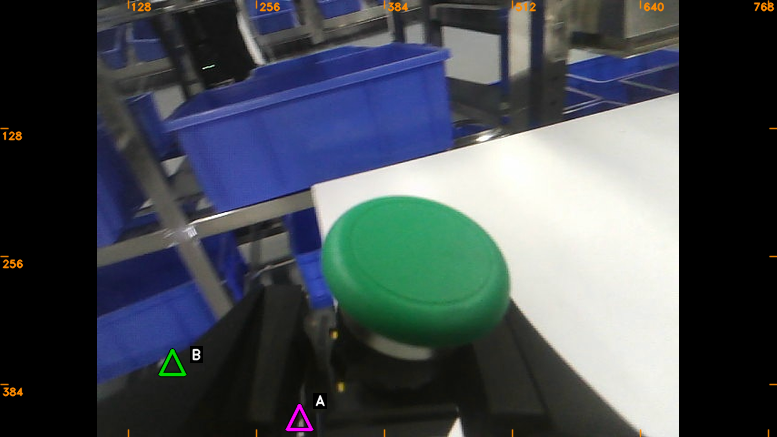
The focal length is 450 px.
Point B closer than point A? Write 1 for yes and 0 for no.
1
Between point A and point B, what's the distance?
I'd say 3.3cm.
